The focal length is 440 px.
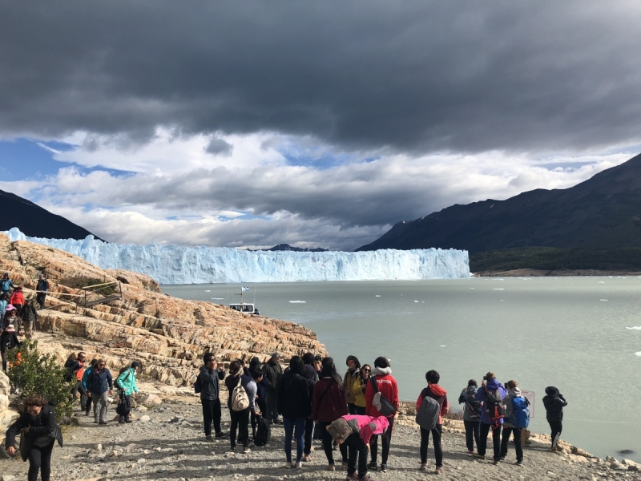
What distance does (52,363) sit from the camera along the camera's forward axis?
7.91 meters

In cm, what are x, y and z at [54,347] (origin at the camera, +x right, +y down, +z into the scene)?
(-700, 281, 1163)

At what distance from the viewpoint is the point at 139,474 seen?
5.88 metres

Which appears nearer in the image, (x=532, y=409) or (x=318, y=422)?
(x=318, y=422)

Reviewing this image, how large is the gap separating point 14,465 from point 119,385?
2462mm

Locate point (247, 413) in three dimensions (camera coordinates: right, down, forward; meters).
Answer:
(-1.11, 2.65, 6.80)

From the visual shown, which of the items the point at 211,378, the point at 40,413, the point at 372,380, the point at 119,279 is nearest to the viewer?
the point at 40,413

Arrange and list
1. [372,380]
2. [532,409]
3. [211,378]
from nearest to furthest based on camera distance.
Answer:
[372,380]
[211,378]
[532,409]

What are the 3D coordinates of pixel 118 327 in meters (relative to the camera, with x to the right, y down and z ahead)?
(-7.14, 3.08, 15.67)

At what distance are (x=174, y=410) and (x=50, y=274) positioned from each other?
1465cm

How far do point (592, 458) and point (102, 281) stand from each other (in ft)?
68.5

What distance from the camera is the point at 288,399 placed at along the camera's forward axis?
20.2ft

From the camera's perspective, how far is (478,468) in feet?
24.2

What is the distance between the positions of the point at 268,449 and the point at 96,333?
10287mm

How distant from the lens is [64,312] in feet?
54.4

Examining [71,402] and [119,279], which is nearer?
[71,402]

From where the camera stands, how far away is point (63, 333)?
1473cm

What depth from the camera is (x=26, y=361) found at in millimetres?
8078

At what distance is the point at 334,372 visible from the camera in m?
6.07

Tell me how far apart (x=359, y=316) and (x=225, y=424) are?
120 feet

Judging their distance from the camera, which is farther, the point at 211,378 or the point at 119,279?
the point at 119,279

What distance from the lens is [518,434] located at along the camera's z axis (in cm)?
789

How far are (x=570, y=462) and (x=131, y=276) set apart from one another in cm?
3345
